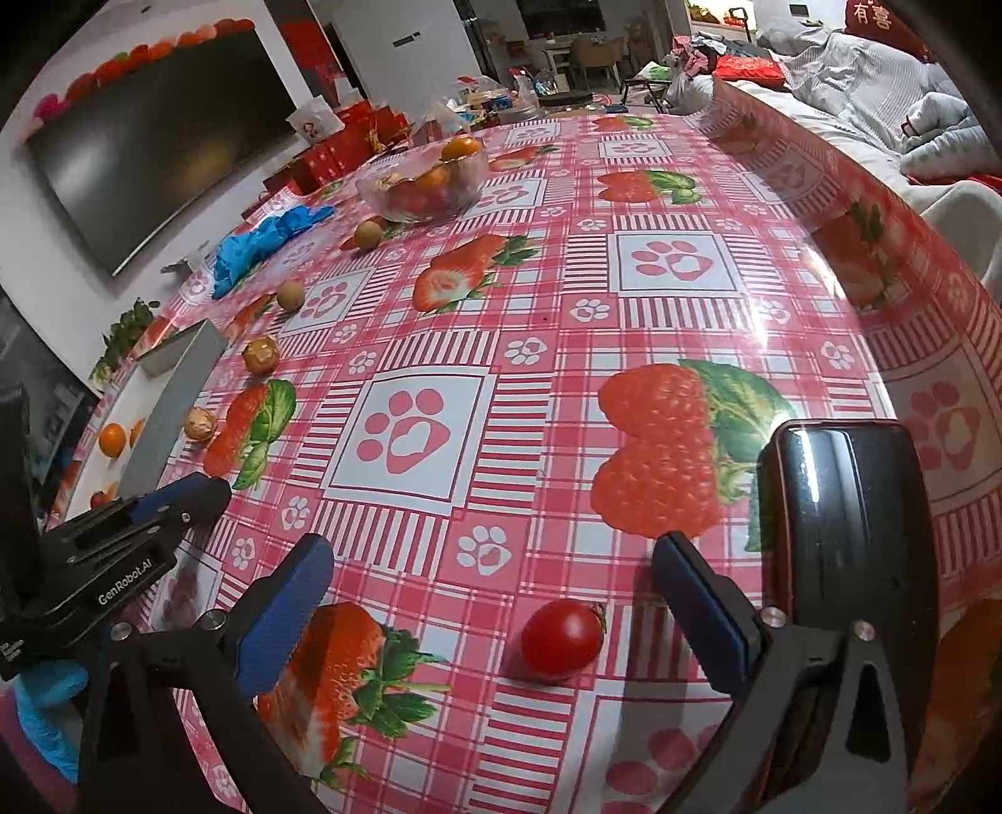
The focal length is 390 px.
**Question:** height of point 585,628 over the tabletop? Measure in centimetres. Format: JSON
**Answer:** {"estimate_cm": 1.8}

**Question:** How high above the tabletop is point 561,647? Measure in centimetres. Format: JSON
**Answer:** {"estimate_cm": 1.9}

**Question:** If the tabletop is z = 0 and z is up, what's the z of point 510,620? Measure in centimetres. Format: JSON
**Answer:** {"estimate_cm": 0.0}

